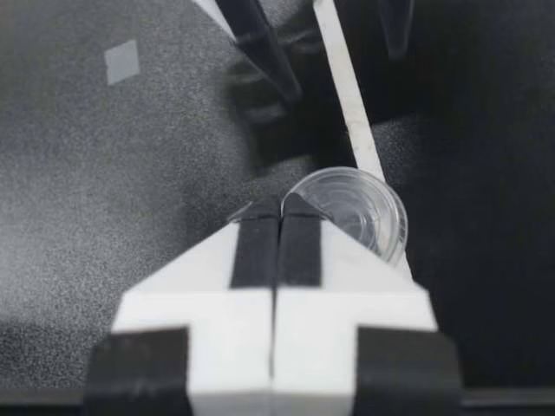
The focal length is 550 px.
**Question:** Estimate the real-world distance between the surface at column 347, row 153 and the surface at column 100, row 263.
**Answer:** approx. 4.9 inches

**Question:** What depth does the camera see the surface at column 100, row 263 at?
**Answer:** approx. 10.2 inches

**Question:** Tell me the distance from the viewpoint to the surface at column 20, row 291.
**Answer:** approx. 10.6 inches

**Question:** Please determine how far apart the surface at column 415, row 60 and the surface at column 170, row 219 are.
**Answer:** approx. 5.1 inches

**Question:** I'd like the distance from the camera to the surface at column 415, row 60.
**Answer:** approx. 9.4 inches

